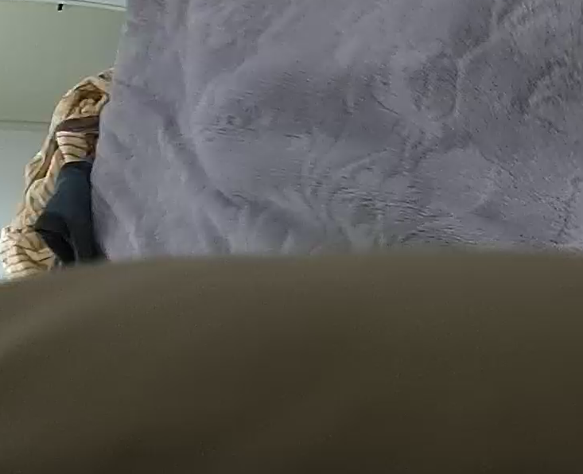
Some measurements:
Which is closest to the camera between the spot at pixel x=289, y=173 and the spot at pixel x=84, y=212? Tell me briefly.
The spot at pixel x=289, y=173 is nearer the lens.
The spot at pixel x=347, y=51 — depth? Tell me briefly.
That's 9.1 inches.
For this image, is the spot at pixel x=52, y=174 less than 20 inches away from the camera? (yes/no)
No
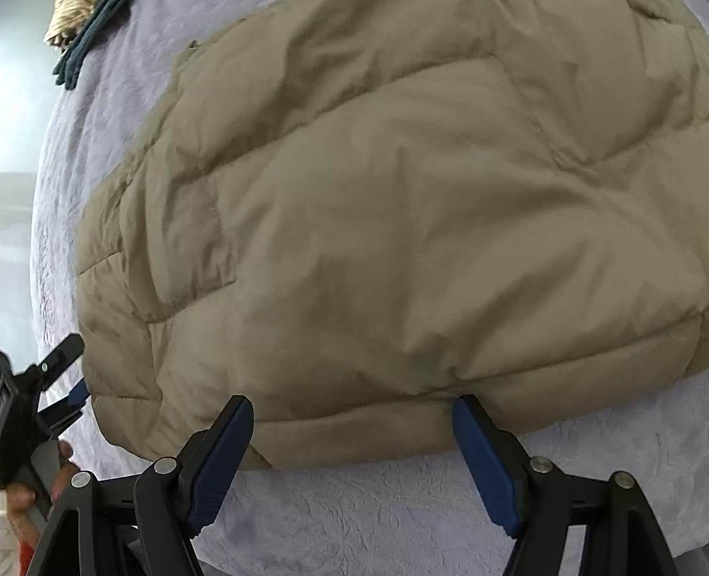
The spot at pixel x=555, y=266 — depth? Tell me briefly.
That's 3.2 inches.
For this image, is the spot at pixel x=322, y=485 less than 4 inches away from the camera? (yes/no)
No
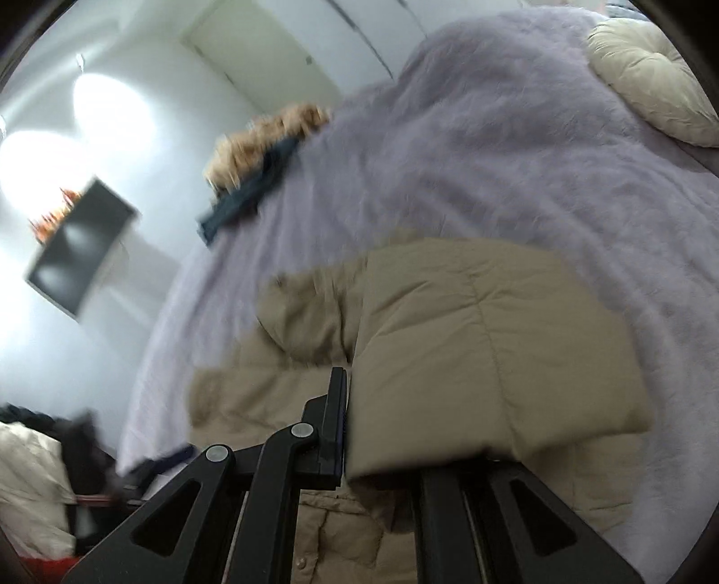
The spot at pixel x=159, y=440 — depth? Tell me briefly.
That's 18.4 inches.
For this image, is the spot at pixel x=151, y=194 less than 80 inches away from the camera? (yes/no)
Yes
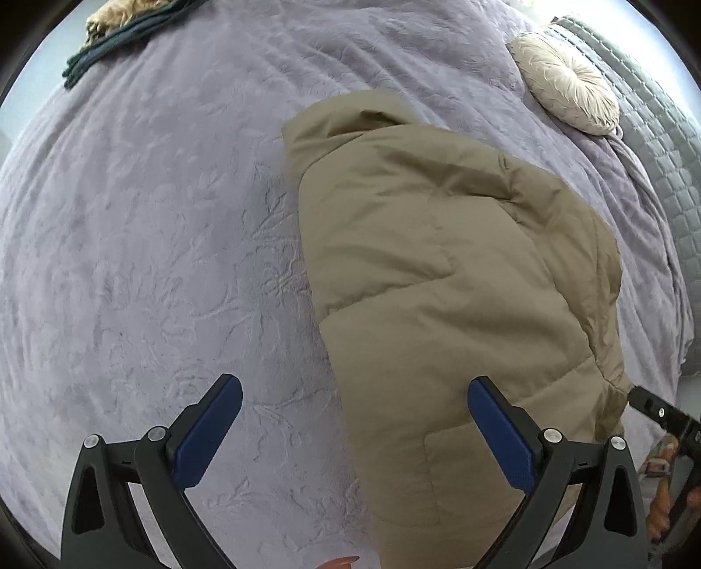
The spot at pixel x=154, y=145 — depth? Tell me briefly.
That's 10.1 inches.
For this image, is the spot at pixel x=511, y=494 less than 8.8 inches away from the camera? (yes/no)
Yes
